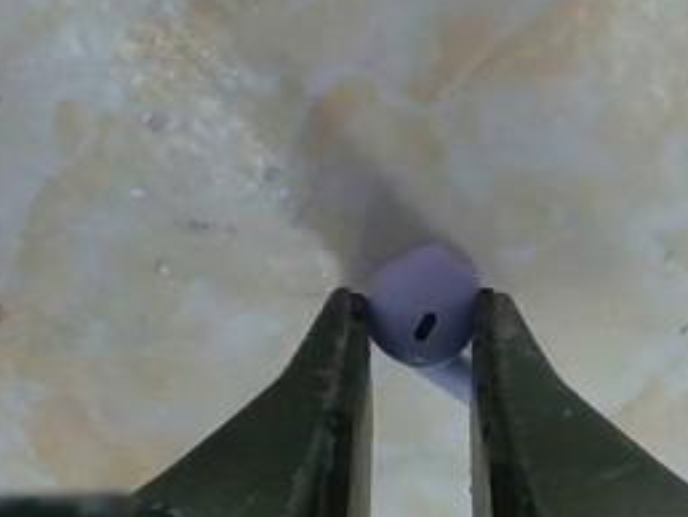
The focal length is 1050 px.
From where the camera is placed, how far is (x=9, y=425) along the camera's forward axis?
0.176m

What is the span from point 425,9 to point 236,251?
4.6 centimetres

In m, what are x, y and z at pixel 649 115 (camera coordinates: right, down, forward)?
(0.041, -0.019, 0.136)

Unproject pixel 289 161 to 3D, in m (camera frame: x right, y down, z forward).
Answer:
(-0.007, -0.014, 0.144)

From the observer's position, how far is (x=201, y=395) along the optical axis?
169 mm

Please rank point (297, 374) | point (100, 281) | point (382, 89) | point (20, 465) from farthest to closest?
1. point (20, 465)
2. point (100, 281)
3. point (382, 89)
4. point (297, 374)

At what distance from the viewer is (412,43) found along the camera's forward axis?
0.436ft

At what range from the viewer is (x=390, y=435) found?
17.1 cm

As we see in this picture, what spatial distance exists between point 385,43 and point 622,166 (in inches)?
1.46

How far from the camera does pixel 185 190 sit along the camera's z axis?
0.485ft

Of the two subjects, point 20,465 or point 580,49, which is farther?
point 20,465

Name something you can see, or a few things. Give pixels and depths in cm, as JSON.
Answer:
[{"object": "purple bud", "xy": [422, 302], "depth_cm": 14.4}]

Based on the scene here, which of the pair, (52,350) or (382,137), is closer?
(382,137)

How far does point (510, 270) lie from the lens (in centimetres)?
15.2

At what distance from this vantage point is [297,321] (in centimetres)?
15.9

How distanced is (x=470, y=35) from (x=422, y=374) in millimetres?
53

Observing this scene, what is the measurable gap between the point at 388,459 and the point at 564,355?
35mm

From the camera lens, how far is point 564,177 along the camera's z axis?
0.142 m
